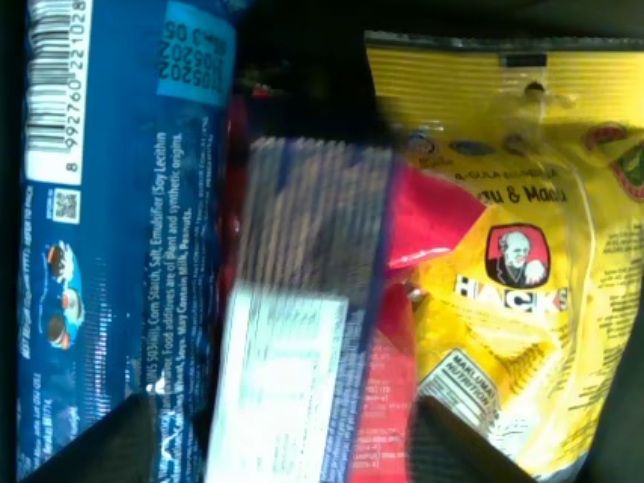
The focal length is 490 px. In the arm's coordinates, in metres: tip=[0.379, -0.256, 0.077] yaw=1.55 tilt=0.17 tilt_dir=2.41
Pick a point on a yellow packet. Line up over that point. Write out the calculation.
Yellow packet: pixel (534, 119)
Where the gripper would land: (273, 419)
Gap right in the picture ≈ 0.079 m
Gap up in the picture ≈ 0.053 m
Picture right, in the arm's axes = (cos(yaw), sin(yaw)) = (cos(1.55), sin(1.55)) = (0.021, 1.000)
Picture up, in the arm's axes = (-sin(yaw), cos(yaw)) = (-1.000, 0.021)
Move = gap right * picture right + gap up * picture up = 0.079 * (0.021, 1.000) + 0.053 * (-1.000, 0.021) = (-0.051, 0.080) m
New position = tip + move = (0.379, -0.256) + (-0.051, 0.080) = (0.328, -0.176) m
Length of the move = sqrt((-0.051)^2 + 0.080^2) = 0.095 m
Already lined up (within 0.02 m)? 0.095 >= 0.02, so no
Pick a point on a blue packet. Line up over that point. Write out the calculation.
Blue packet: pixel (128, 33)
Where the gripper would land: (273, 419)
Gap right in the picture ≈ -0.023 m
Gap up in the picture ≈ 0.070 m
Picture right, in the arm's axes = (cos(yaw), sin(yaw)) = (cos(1.55), sin(1.55)) = (0.021, 1.000)
Picture up, in the arm's axes = (-sin(yaw), cos(yaw)) = (-1.000, 0.021)
Move = gap right * picture right + gap up * picture up = -0.023 * (0.021, 1.000) + 0.070 * (-1.000, 0.021) = (-0.070, -0.022) m
New position = tip + move = (0.379, -0.256) + (-0.070, -0.022) = (0.309, -0.278) m
Length of the move = sqrt((-0.070)^2 + (-0.022)^2) = 0.073 m
Already lined up (within 0.02 m)? 0.073 >= 0.02, so no
